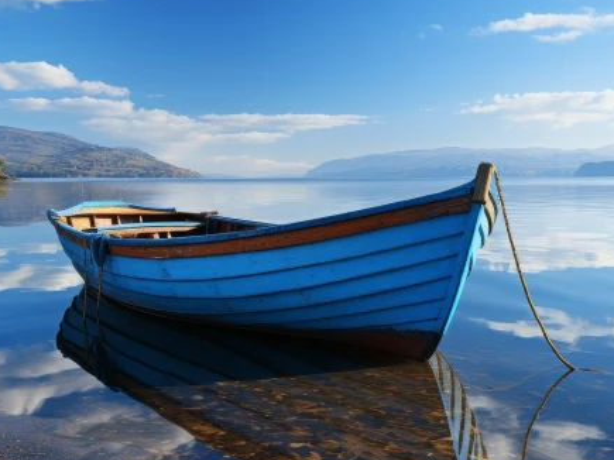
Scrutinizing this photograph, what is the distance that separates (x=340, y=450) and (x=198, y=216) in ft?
35.8

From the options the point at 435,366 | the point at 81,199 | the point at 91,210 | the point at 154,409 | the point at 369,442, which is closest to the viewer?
the point at 369,442

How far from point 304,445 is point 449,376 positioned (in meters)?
2.94

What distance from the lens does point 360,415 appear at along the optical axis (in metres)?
6.47

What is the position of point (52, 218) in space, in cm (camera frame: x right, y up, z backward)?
(-631, 28, -1457)

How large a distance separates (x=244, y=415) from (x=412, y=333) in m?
2.85

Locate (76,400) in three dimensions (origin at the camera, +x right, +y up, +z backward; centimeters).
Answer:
(-285, -213, -714)

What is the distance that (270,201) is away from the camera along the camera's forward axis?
196ft

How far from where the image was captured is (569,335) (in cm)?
946

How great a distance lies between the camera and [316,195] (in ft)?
248

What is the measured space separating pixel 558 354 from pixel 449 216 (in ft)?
9.05

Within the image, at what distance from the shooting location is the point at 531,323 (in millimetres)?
10269

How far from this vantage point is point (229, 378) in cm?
790

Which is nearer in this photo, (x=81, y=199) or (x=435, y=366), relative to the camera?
(x=435, y=366)

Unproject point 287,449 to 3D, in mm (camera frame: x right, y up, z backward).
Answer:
(-192, -2220, -5621)

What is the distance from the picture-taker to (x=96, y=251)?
11.2 m

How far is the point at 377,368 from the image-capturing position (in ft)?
26.9

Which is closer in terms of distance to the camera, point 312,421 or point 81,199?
point 312,421

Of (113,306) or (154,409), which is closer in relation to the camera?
(154,409)

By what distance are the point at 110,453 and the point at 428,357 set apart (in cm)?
468

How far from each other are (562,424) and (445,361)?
2.43m

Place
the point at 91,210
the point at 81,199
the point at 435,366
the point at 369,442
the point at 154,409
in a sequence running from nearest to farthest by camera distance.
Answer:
the point at 369,442 → the point at 154,409 → the point at 435,366 → the point at 91,210 → the point at 81,199

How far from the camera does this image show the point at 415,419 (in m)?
6.34
